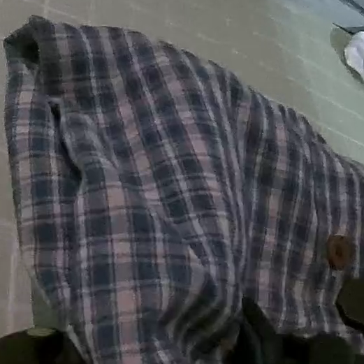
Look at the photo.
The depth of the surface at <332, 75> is 62.3 cm.
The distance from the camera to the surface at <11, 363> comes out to 8.6 cm.
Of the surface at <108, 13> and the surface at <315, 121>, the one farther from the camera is the surface at <315, 121>.
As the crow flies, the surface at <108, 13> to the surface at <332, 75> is 31.4 cm.
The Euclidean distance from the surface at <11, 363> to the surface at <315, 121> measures 50.3 cm.
